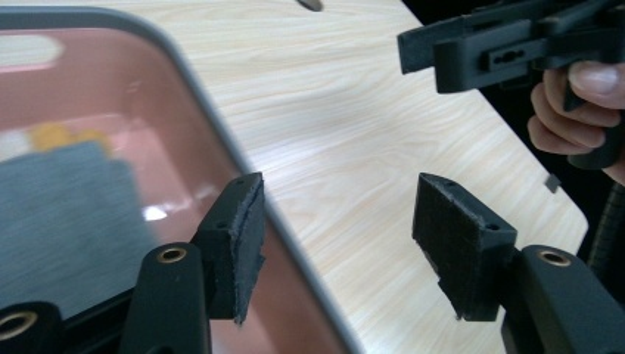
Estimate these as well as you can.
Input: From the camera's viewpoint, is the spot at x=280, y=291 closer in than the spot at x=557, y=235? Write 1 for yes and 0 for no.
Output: 1
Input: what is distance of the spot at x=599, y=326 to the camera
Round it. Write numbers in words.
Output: two inches
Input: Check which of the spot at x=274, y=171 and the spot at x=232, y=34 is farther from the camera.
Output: the spot at x=232, y=34
